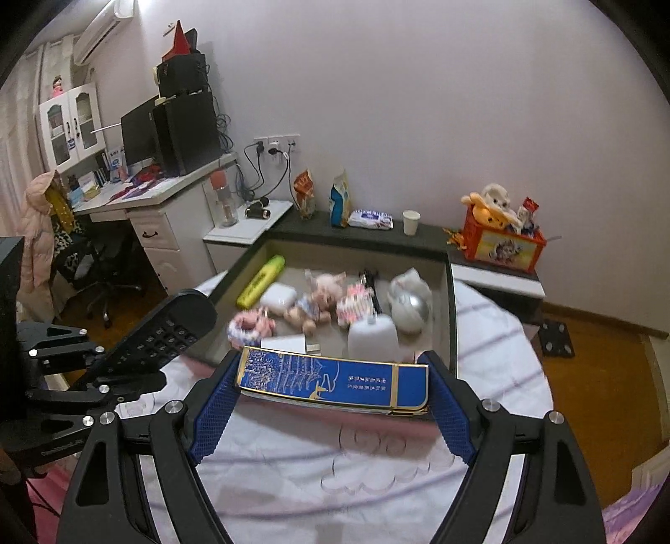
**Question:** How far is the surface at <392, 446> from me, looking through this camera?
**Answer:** Around 205 mm.

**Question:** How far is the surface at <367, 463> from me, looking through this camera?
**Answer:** Around 194 mm.

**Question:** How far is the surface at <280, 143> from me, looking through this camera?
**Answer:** Around 1072 mm.

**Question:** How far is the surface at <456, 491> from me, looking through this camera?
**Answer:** Around 158 mm.

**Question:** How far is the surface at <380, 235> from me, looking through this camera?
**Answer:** Around 1054 mm.

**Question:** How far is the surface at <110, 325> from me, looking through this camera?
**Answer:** Around 1250 mm.

